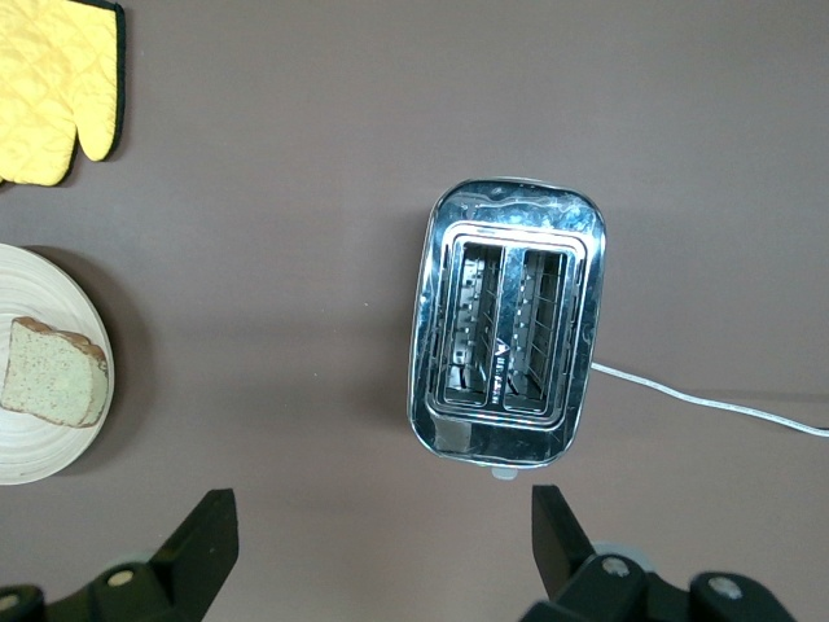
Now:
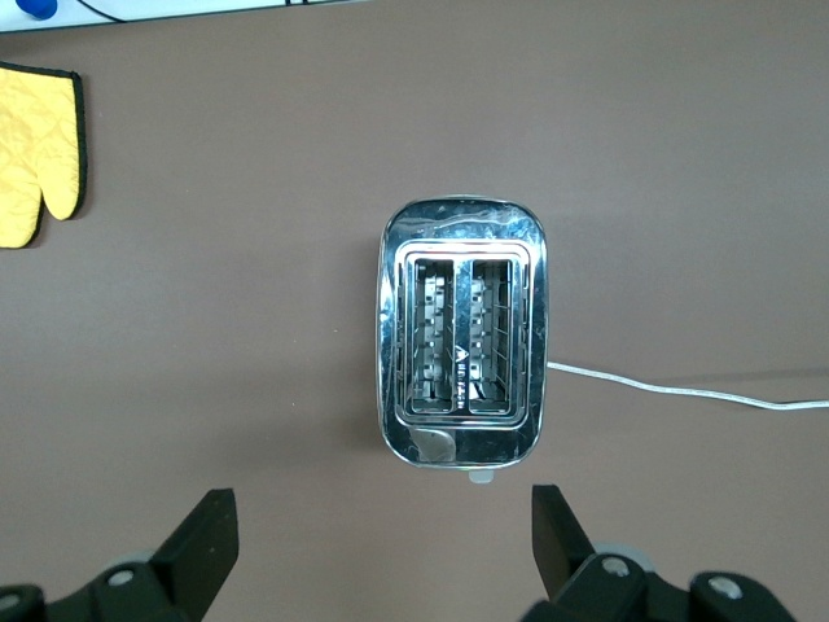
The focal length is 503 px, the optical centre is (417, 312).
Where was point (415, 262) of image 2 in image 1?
[463, 245]
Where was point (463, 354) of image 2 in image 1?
[503, 347]
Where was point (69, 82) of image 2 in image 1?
[112, 14]
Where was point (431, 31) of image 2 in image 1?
out of view
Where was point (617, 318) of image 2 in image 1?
[661, 321]
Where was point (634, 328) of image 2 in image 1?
[677, 334]
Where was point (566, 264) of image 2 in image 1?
[615, 260]
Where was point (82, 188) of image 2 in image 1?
[118, 130]
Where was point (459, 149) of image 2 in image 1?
[515, 126]
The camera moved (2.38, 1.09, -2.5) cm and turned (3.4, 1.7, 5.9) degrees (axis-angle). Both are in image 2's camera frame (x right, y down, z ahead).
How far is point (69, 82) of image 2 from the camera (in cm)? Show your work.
Match in image 1: (112, 14)
Lens distortion: small
With the camera's turn undone = (112, 14) rotated by (-3.4, -1.7, -5.9) degrees = (74, 81)
Parallax in x = 74 - 69 = 5 px, too small to triangulate
Depth ~ 61.7 cm
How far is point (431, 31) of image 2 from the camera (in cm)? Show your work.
Match in image 1: out of view, so can't triangulate
Depth ~ 61.5 cm
